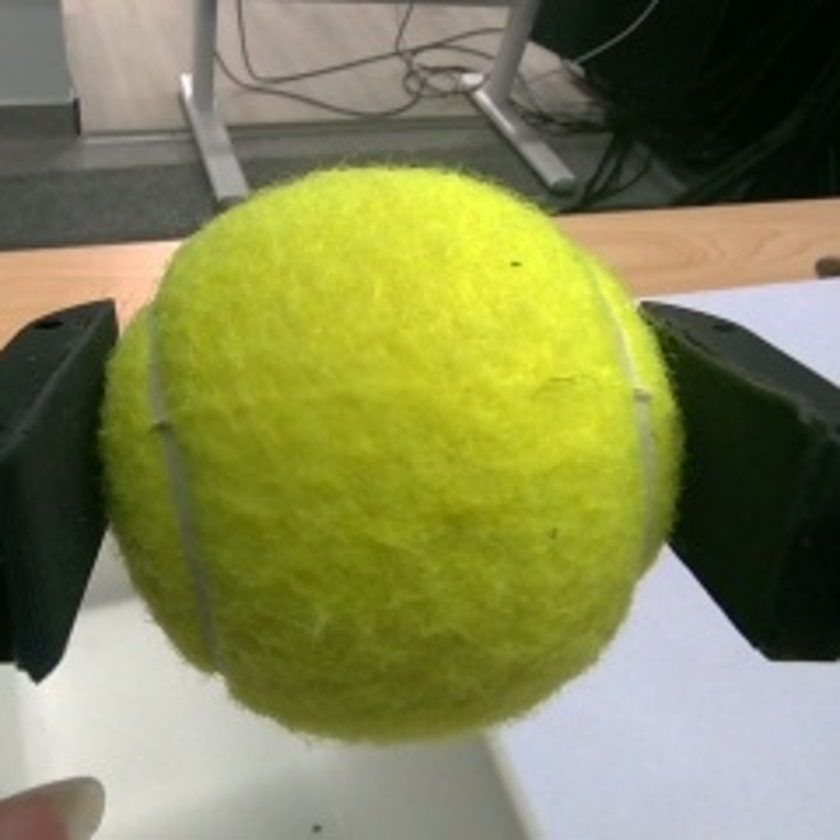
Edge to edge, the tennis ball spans 69 mm.
